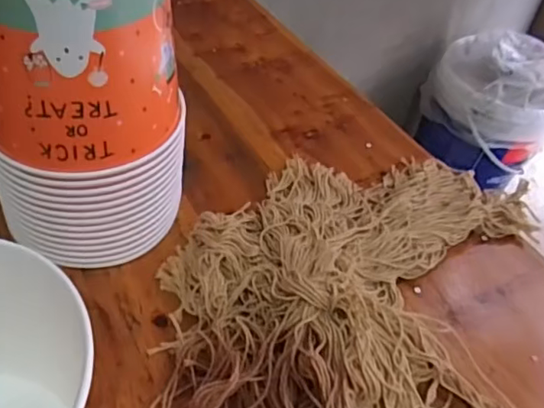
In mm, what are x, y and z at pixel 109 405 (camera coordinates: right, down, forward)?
(-113, 138, 391)

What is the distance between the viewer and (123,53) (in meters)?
0.350

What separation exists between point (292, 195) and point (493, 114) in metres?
0.921

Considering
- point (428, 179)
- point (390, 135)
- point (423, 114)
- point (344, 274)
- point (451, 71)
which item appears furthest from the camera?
point (423, 114)

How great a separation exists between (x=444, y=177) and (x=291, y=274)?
23.1 cm

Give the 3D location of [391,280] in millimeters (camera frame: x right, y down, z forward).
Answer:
(95, 61, 471)

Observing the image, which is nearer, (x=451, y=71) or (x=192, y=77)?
(x=192, y=77)

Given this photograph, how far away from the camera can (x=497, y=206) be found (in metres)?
0.541

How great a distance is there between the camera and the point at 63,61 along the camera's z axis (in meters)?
0.333

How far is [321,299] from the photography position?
0.402 metres

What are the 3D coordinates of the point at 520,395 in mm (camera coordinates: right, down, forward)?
(177, 136, 440)

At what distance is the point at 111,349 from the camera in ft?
1.373

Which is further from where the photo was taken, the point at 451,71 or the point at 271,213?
the point at 451,71

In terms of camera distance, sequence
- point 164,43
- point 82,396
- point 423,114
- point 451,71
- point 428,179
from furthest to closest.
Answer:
1. point 423,114
2. point 451,71
3. point 428,179
4. point 164,43
5. point 82,396

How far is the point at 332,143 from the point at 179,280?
244mm

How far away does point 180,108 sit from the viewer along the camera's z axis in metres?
0.454

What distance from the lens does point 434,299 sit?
48.7cm

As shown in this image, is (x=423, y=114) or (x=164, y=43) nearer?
(x=164, y=43)

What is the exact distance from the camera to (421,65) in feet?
4.925

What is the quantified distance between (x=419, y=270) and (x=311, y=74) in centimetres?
30.7

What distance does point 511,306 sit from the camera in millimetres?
490

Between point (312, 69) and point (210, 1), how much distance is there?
8.84 inches

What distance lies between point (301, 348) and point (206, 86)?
0.378 m
